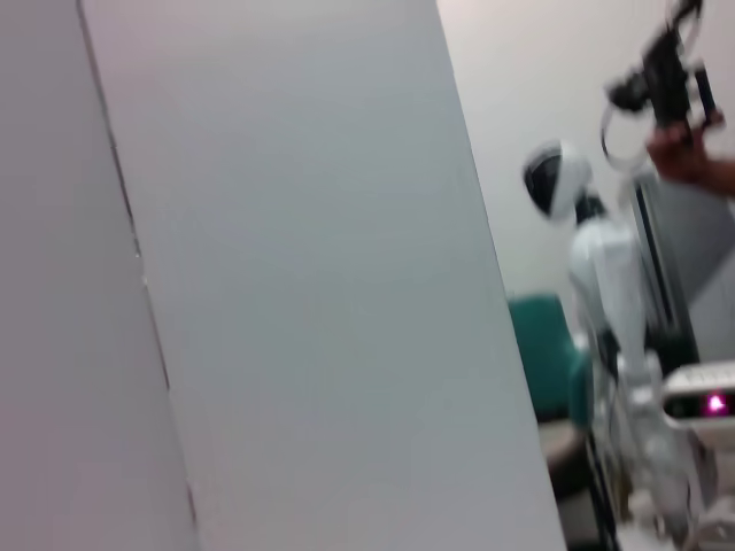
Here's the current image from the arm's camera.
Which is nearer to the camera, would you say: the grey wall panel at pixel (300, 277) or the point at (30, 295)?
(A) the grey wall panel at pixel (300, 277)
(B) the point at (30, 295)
B
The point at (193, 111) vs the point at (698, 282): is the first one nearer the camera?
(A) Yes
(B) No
A
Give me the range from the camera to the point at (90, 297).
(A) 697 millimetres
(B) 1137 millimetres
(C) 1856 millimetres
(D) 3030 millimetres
A
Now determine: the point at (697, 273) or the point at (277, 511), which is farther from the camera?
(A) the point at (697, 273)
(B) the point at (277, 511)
A
